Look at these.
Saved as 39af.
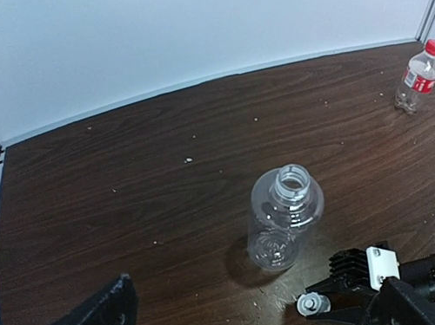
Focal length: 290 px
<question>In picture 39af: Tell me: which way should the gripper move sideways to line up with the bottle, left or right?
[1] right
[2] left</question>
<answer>[1] right</answer>
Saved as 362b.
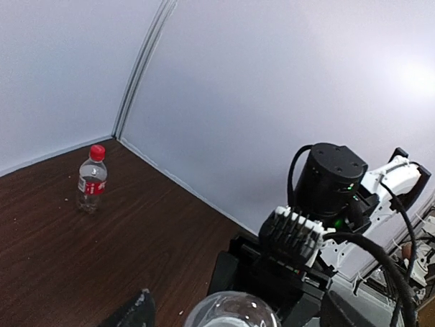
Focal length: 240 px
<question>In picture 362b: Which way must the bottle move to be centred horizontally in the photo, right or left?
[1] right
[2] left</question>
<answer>[1] right</answer>
